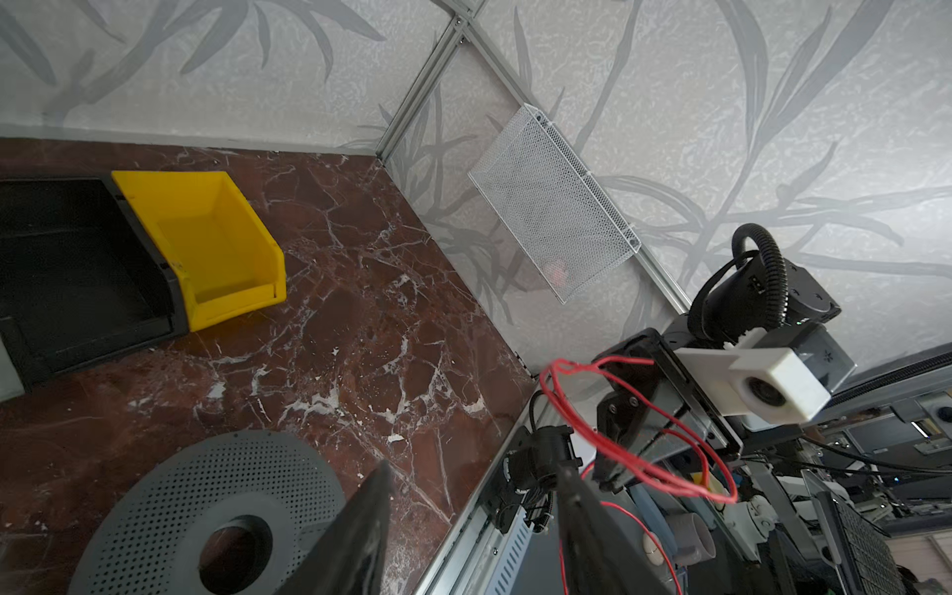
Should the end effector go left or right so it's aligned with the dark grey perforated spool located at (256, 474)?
Relative to the end effector, the dark grey perforated spool located at (256, 474) falls on the left.

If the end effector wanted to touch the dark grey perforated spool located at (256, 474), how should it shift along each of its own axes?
Measured from the fingertips in the gripper's frame, the dark grey perforated spool located at (256, 474) lies 21.4 cm to the left, 20.9 cm down and 16.4 cm forward.

